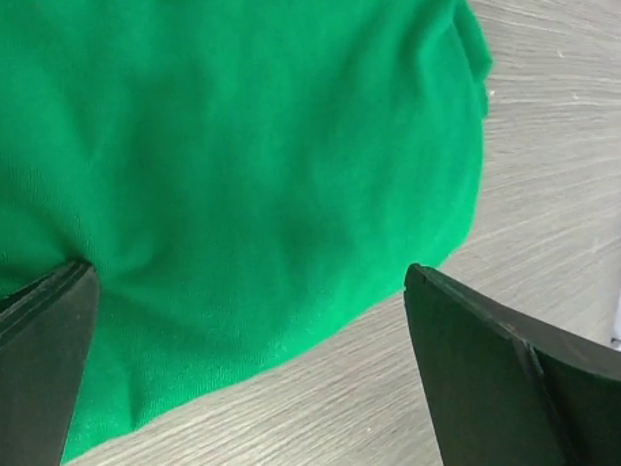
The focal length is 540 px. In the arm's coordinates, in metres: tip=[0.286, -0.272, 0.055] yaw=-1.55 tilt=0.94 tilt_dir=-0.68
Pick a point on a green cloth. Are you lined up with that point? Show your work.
Green cloth: pixel (208, 91)
Going straight down, the gripper lands at: (216, 266)
Gap right in the picture ~ 0.003 m
Gap up in the picture ~ 0.051 m
Picture right, in the arm's axes = (cos(yaw), sin(yaw)) = (cos(-1.55), sin(-1.55)) = (0.021, -1.000)
Picture up, in the arm's axes = (-sin(yaw), cos(yaw)) = (1.000, 0.021)
Move = gap right * picture right + gap up * picture up = 0.003 * (0.021, -1.000) + 0.051 * (1.000, 0.021) = (0.051, -0.002) m
New position = tip + move = (0.286, -0.272) + (0.051, -0.002) = (0.337, -0.274) m
Distance to move = sqrt(0.051**2 + (-0.002)**2) = 0.051 m
Lined up (within 0.02 m)? 0.051 >= 0.02, so no
